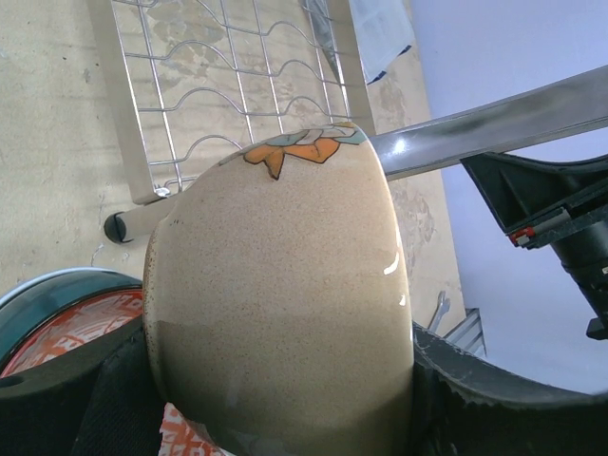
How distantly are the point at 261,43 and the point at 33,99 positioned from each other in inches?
9.81

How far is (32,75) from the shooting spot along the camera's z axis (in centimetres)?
27.0

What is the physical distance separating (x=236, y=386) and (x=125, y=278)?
0.135 meters

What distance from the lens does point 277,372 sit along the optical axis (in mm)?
88

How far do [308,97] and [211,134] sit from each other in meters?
0.166

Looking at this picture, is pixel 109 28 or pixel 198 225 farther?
pixel 109 28

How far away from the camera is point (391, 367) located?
0.087 meters

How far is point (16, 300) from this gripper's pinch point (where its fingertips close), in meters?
0.127

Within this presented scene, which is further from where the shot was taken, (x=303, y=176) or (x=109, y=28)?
(x=109, y=28)

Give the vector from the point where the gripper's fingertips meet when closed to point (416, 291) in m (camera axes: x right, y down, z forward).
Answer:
(0.186, 0.072, 0.493)

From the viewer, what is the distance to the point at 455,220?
2.580 ft

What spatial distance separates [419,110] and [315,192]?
2.309ft

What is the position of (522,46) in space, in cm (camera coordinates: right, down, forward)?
(36.6, -30.4, 68.5)

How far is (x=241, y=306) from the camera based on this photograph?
0.089m

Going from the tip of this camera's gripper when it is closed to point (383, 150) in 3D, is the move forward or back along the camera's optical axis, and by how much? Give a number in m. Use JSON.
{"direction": "forward", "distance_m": 0.049}

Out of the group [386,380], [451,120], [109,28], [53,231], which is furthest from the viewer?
[109,28]

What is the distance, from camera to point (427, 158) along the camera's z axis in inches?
7.63

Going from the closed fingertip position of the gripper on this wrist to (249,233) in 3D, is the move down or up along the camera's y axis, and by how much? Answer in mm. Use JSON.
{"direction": "up", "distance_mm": 25}

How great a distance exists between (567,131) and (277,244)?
0.145 m

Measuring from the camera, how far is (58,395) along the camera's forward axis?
0.067 m

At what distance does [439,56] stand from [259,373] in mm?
816

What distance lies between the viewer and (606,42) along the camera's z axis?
615mm

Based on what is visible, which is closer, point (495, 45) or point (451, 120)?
point (451, 120)

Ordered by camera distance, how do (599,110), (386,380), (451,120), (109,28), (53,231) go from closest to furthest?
1. (386,380)
2. (599,110)
3. (451,120)
4. (53,231)
5. (109,28)

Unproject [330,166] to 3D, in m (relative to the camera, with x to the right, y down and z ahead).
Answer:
(0.006, -0.015, 0.098)

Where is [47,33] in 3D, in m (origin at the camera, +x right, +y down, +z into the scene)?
(-0.180, -0.136, 0.281)

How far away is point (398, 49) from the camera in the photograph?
1.991 ft
